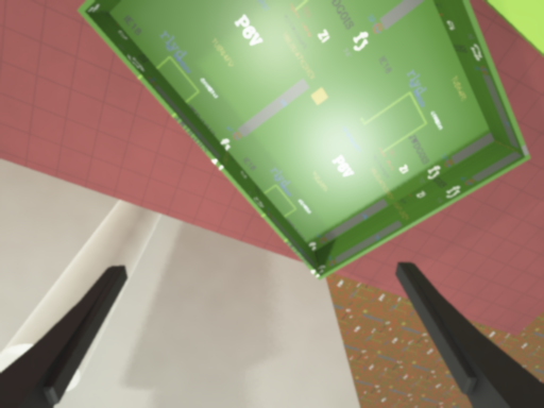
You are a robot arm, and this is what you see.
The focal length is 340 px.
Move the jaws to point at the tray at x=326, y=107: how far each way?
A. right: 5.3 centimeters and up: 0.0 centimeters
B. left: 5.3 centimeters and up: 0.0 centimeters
A
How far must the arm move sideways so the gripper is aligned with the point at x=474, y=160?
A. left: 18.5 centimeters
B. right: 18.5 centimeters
B
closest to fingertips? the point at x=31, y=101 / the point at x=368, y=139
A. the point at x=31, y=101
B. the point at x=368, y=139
B
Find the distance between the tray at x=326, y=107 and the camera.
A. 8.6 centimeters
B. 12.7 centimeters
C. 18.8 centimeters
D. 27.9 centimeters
D
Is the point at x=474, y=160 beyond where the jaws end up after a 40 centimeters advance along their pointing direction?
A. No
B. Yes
A
